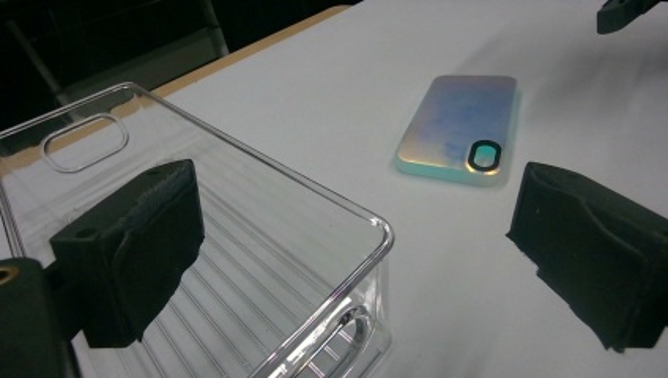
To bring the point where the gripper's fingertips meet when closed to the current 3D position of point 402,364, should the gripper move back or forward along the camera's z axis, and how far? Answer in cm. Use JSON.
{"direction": "forward", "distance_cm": 3.9}

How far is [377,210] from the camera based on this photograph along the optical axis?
0.225 m

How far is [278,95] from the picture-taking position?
14.87 inches

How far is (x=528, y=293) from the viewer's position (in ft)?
0.549

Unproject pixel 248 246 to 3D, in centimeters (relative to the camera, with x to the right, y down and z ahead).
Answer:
(-5.4, 3.6, 21.5)

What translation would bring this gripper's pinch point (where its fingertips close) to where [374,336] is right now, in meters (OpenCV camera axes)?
(0.009, 0.067, 0.050)

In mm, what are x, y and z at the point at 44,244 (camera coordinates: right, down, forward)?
(-203, 39, 239)

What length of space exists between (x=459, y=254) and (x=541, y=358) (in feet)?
0.200

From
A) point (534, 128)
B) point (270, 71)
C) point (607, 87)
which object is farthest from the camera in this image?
point (270, 71)

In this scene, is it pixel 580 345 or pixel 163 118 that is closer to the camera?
pixel 580 345

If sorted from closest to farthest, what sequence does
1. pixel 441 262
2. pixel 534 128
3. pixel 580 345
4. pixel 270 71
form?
pixel 580 345, pixel 441 262, pixel 534 128, pixel 270 71

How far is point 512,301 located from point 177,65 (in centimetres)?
188.3

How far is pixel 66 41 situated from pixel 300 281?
172.8cm

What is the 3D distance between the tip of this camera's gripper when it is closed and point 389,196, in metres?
0.125

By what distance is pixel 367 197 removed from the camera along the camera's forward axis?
0.235 metres

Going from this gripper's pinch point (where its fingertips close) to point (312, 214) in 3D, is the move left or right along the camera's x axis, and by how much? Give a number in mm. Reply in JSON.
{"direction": "left", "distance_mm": 24}

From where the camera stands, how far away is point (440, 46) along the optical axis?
1.367 feet

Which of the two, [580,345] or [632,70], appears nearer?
[580,345]

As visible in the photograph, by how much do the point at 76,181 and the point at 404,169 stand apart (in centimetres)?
24.4

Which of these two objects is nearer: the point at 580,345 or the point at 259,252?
the point at 580,345

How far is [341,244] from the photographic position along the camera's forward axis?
207 millimetres

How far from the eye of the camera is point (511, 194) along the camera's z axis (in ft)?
0.718

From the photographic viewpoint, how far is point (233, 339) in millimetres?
169

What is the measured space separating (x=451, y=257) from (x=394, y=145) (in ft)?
0.377

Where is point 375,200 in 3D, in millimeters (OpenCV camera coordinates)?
(28, 8, 232)

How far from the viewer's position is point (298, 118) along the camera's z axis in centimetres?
33.1

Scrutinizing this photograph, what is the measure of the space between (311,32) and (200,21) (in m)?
1.540
